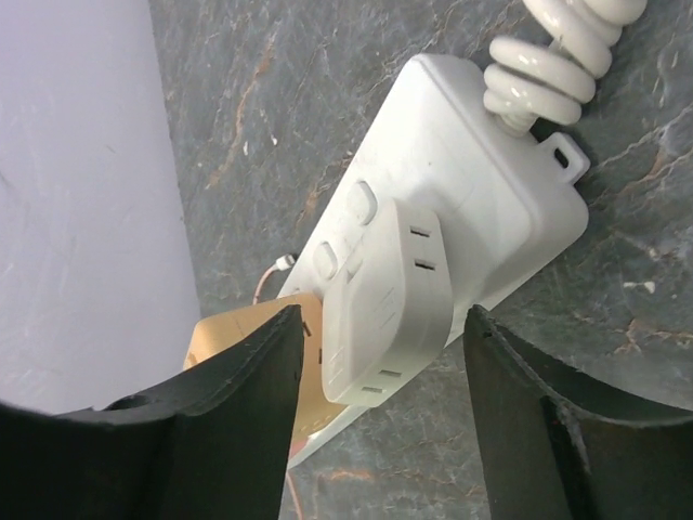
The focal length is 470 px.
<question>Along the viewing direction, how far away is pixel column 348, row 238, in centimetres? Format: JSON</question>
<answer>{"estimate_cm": 20.1}</answer>
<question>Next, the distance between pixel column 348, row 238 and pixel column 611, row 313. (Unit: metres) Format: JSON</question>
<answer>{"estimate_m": 0.105}</answer>
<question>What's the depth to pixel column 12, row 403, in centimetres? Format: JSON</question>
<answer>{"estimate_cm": 49.8}</answer>
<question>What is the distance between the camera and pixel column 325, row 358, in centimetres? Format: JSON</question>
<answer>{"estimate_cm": 17.3}</answer>
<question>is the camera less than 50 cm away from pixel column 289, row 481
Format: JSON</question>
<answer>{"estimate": true}</answer>
